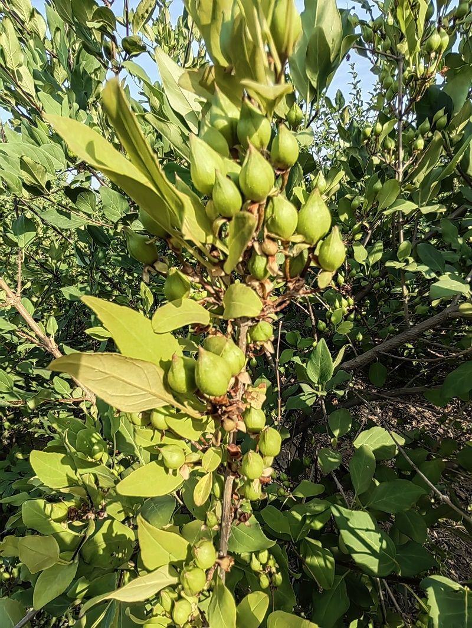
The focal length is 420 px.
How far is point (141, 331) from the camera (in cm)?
18.0
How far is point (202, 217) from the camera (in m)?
0.19
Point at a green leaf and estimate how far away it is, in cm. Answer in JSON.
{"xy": [118, 380], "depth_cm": 16.5}
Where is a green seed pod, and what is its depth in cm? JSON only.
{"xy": [204, 164], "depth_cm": 18.1}
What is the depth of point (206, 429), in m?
0.22
